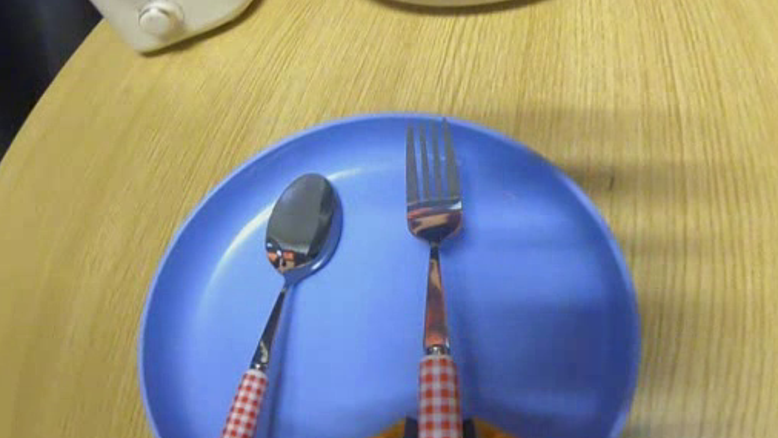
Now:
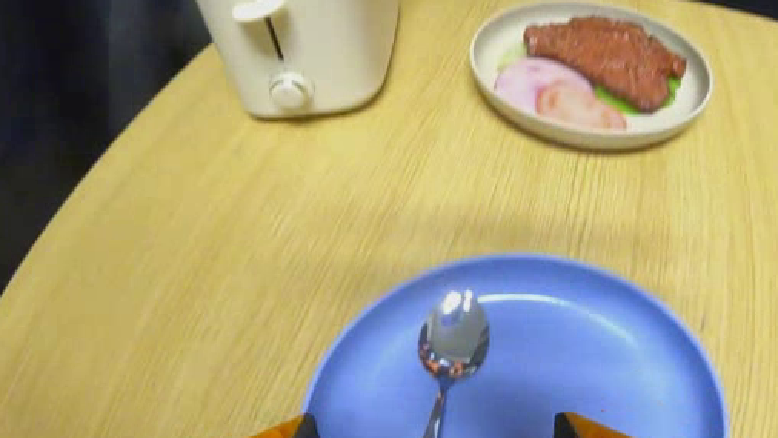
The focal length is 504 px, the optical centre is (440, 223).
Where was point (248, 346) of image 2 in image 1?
[124, 271]
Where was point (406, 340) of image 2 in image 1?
[254, 231]
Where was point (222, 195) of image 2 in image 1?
[110, 133]
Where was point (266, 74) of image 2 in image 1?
[134, 9]
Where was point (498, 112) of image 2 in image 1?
out of view
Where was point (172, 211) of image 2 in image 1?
[71, 159]
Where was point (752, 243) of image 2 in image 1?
[674, 83]
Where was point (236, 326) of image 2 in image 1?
[115, 254]
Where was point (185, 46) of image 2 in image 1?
hidden
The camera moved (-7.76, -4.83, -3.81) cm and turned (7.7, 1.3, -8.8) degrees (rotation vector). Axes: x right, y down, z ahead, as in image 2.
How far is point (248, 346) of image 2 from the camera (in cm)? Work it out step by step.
Same point in image 1: (124, 271)
Lens distortion: too large to triangulate
Depth ≈ 27.8 cm
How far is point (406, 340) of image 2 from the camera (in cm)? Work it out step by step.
Same point in image 1: (254, 231)
Lens distortion: too large to triangulate
Depth ≈ 26.1 cm
